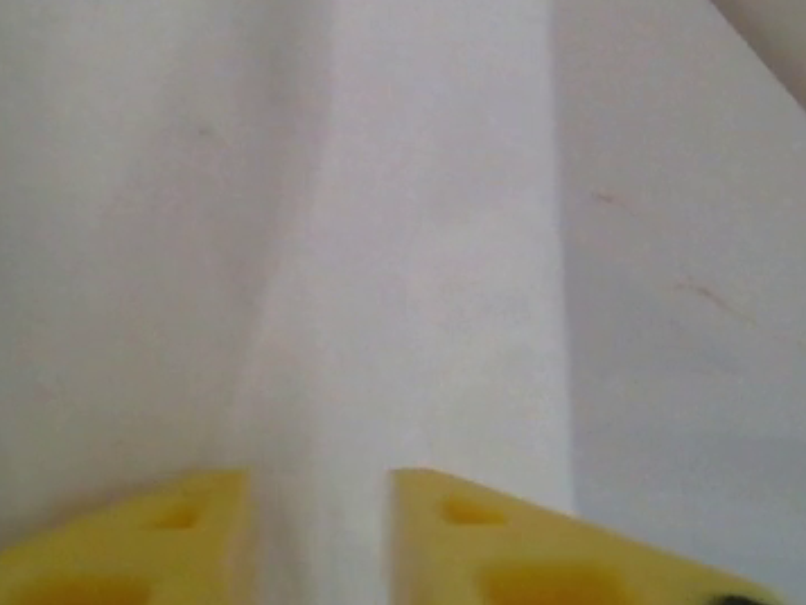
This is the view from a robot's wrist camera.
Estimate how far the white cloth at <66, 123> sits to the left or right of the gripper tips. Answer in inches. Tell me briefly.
It comes to 1.1 in left.

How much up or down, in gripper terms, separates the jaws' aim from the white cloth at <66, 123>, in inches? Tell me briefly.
1.4 in up in the wrist view.

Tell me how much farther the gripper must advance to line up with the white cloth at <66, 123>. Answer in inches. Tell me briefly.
The white cloth at <66, 123> is 0.9 in ahead.

